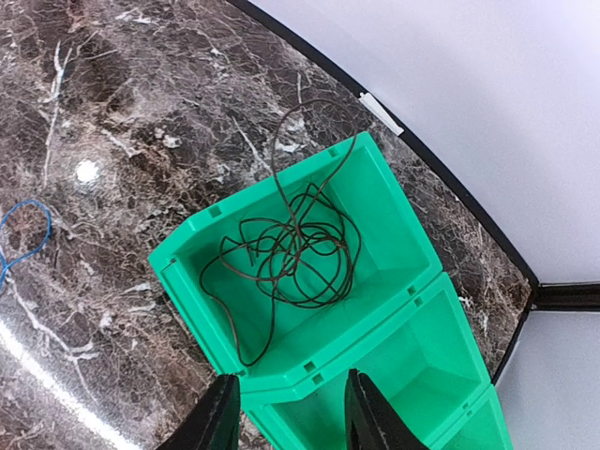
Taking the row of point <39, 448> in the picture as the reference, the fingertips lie above it.
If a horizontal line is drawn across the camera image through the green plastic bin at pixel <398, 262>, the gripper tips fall below it.
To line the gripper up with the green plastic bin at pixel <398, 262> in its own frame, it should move 3.5 inches to the right and 2.0 inches down.
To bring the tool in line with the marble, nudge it left.
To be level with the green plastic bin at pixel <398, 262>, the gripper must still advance 6.1 inches.
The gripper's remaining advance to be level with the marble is 8.7 inches.
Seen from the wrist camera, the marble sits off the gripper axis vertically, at 2.8 inches up.
